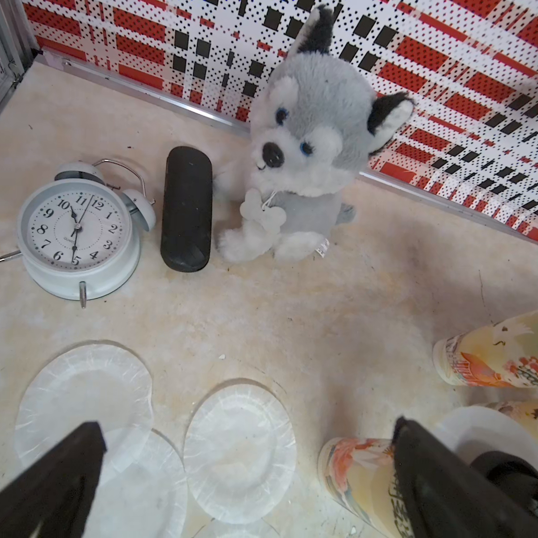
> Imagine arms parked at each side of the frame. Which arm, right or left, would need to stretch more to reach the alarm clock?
right
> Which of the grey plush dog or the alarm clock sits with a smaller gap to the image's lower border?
the alarm clock
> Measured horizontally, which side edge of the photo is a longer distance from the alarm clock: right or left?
right
